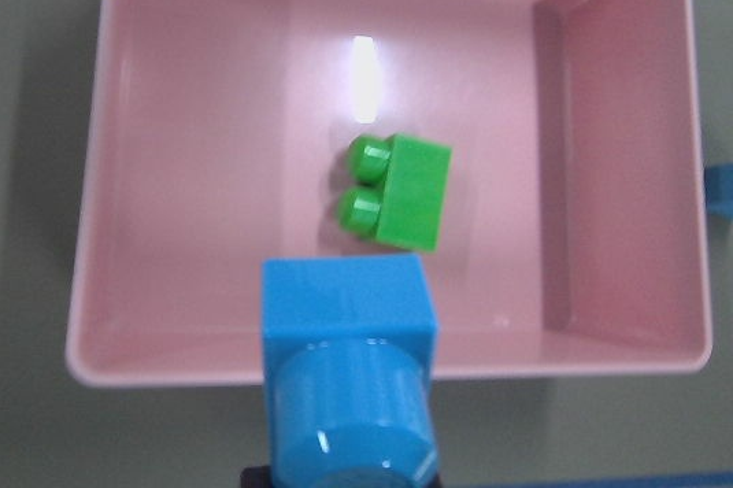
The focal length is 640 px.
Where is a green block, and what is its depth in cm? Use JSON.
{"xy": [396, 206], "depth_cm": 37.8}
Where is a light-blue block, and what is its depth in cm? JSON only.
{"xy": [351, 324], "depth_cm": 11.0}
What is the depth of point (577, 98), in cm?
44.7
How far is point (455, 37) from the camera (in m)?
0.440
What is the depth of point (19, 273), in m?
0.354
